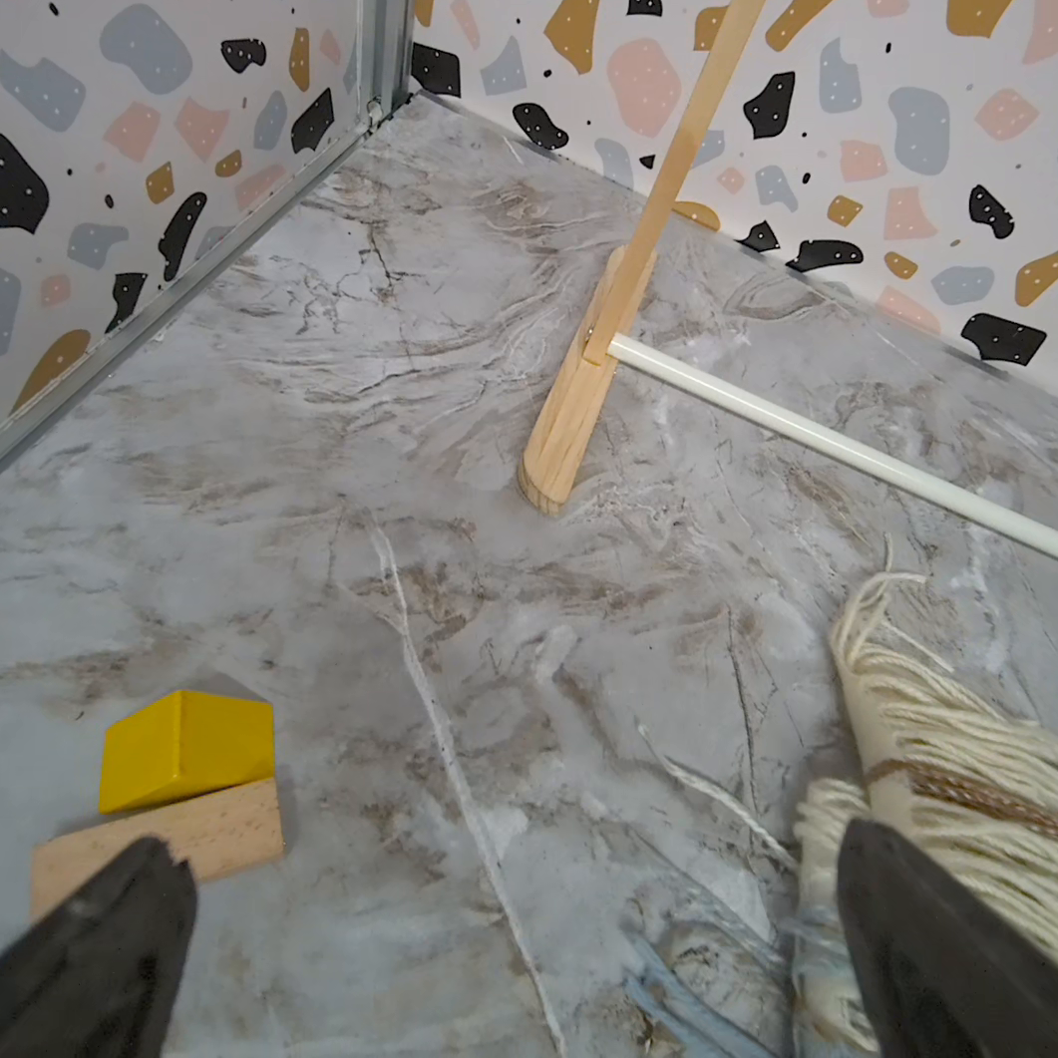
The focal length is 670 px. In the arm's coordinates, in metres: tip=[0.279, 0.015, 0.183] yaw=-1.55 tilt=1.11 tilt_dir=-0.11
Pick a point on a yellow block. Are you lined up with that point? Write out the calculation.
Yellow block: at (197, 744)
Spot straight below the gripper: (391, 945)
Gap right in the image ~ -0.072 m
Gap up in the image ~ 0.052 m
Image right, in the arm's axes = (cos(yaw), sin(yaw)) = (cos(-1.55), sin(-1.55)) = (0.021, -1.000)
Image up, in the arm's axes = (-sin(yaw), cos(yaw)) = (1.000, 0.021)
Move = gap right * image right + gap up * image up = -0.072 * (0.021, -1.000) + 0.052 * (1.000, 0.021) = (0.050, 0.073) m
New position = tip + move = (0.279, 0.015) + (0.050, 0.073) = (0.329, 0.088) m
Length of the move = sqrt(0.050**2 + 0.073**2) = 0.088 m
Lined up (within 0.02 m)? 0.088 >= 0.02, so no
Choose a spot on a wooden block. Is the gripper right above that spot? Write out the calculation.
Wooden block: at (217, 831)
Spot straight below the gripper: (391, 945)
Gap right in the image ~ -0.061 m
Gap up in the image ~ 0.029 m
Image right, in the arm's axes = (cos(yaw), sin(yaw)) = (cos(-1.55), sin(-1.55)) = (0.021, -1.000)
Image up, in the arm's axes = (-sin(yaw), cos(yaw)) = (1.000, 0.021)
Move = gap right * image right + gap up * image up = -0.061 * (0.021, -1.000) + 0.029 * (1.000, 0.021) = (0.028, 0.062) m
New position = tip + move = (0.279, 0.015) + (0.028, 0.062) = (0.307, 0.077) m
Length of the move = sqrt(0.028**2 + 0.062**2) = 0.068 m
Lined up (within 0.02 m)? 0.068 >= 0.02, so no
